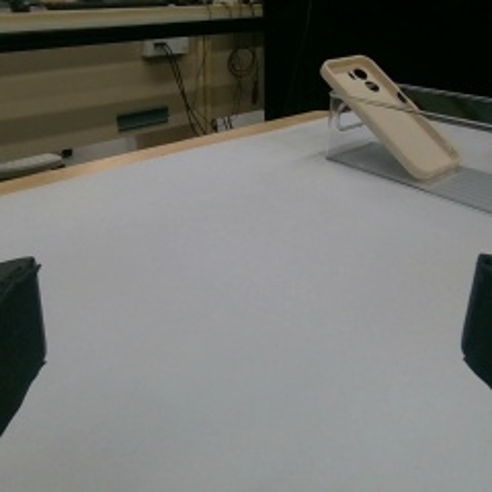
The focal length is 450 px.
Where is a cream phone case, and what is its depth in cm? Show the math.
Position in the image: (404, 132)
Opposite edges: (339, 59), (441, 172)
Size in the image = √((441 − 339)² + (172 − 59)²) = 152 px
Real size ≈ 17.0 cm
Distance from the camera = focal length × real size ÷ size in the image = 450 × 17.0 ÷ 152 = 50.3 cm
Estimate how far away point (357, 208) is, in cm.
39.3
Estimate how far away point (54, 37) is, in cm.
107.2
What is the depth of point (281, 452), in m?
0.187
